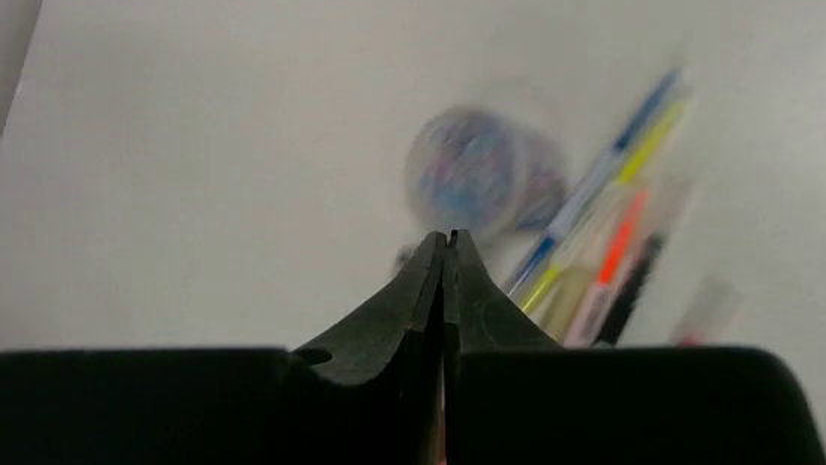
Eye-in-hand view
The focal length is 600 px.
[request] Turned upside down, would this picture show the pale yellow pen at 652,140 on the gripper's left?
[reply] yes
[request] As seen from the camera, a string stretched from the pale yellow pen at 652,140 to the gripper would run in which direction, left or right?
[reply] left
